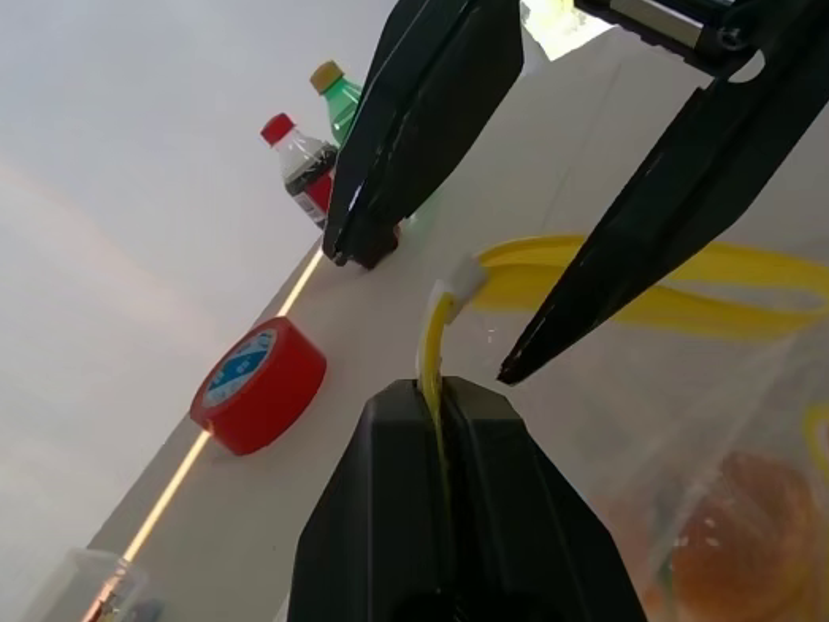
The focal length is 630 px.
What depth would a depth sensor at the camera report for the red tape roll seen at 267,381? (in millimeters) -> 502
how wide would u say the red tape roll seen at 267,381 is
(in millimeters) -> 109
